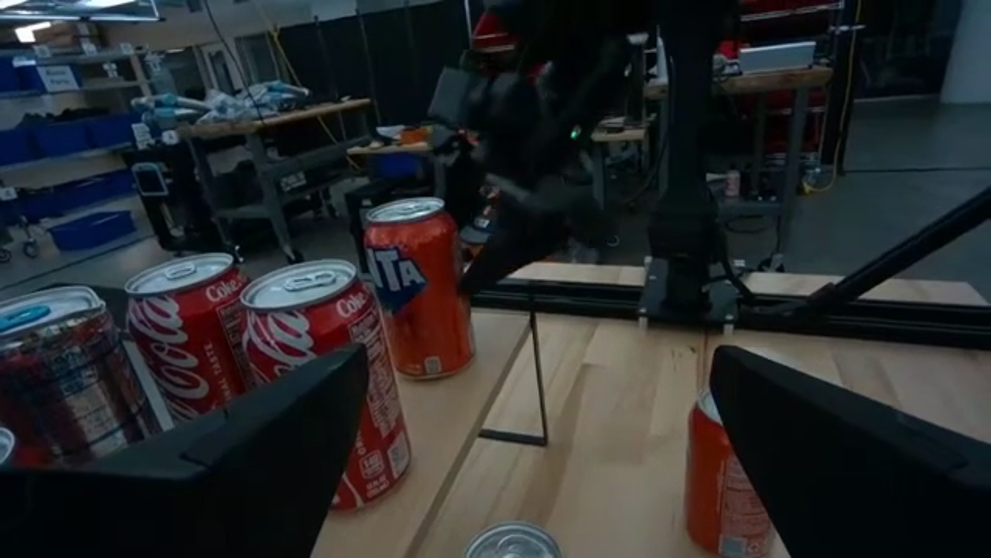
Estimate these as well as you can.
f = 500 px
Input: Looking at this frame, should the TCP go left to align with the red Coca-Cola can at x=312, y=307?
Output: Yes.
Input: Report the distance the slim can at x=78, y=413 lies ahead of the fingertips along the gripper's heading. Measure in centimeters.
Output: 9 centimeters along the approach axis.
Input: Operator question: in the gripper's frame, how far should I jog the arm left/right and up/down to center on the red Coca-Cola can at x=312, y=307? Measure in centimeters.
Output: Move the gripper 10 centimeters to the left and 3 centimeters down.
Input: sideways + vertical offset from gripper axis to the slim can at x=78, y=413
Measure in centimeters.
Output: To center the slim can at x=78, y=413 on the tool axis, the gripper moves 20 centimeters to the left and 7 centimeters down.
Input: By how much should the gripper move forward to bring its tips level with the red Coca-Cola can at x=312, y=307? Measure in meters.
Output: The red Coca-Cola can at x=312, y=307: 0.12 meters.
